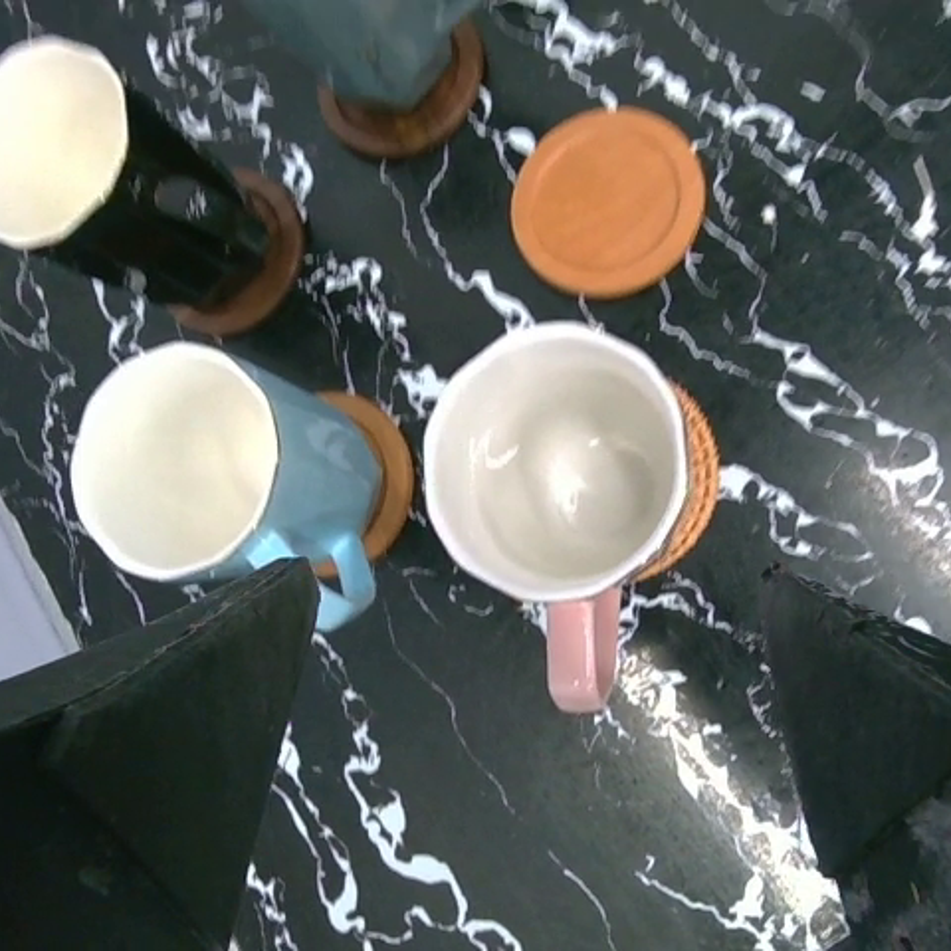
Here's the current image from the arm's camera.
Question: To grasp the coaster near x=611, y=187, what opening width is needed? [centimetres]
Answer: It measures about 9.0 centimetres.

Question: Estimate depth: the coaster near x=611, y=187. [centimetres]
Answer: 35.8 centimetres or so.

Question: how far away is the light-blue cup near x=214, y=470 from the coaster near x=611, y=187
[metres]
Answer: Around 0.215 metres.

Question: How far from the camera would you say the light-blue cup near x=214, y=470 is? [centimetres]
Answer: Maybe 29.6 centimetres.

